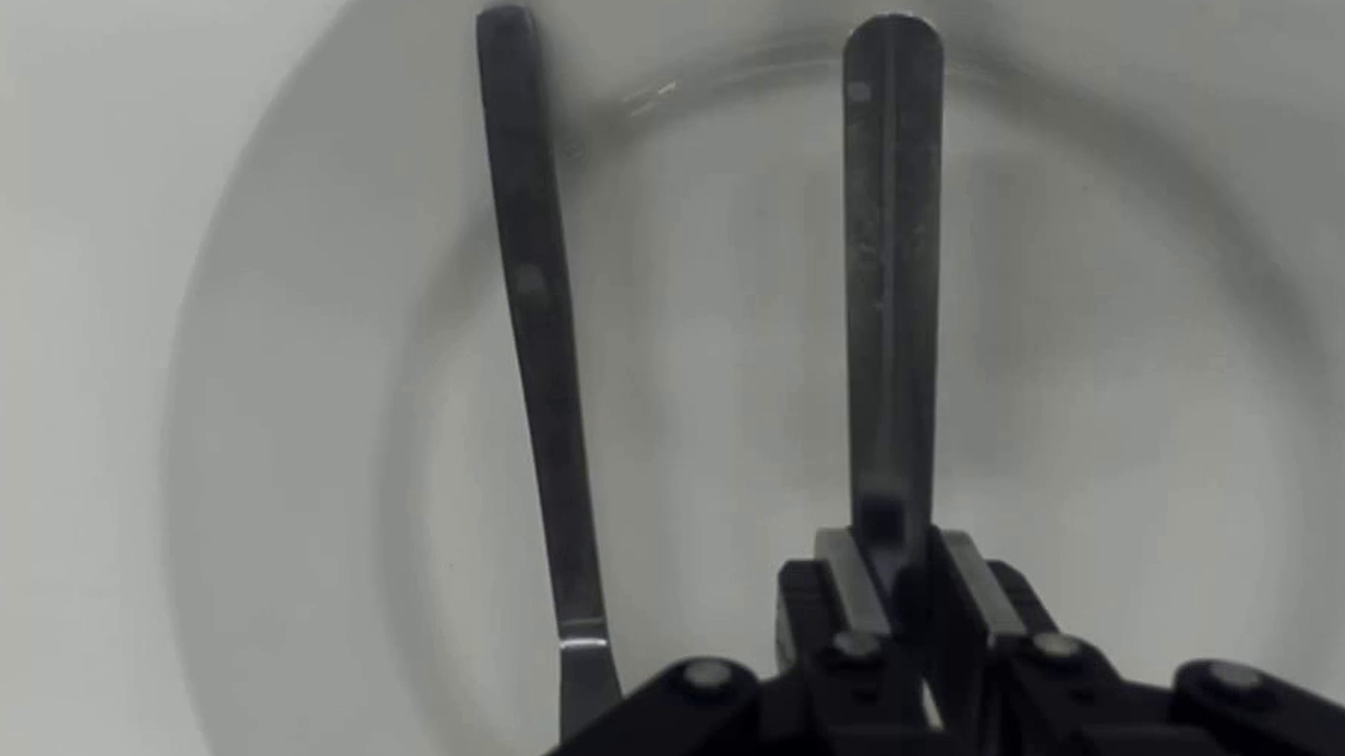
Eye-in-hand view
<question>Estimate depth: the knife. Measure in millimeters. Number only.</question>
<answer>185</answer>
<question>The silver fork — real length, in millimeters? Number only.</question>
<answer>89</answer>
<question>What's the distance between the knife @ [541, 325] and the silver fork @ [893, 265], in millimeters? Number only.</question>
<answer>63</answer>
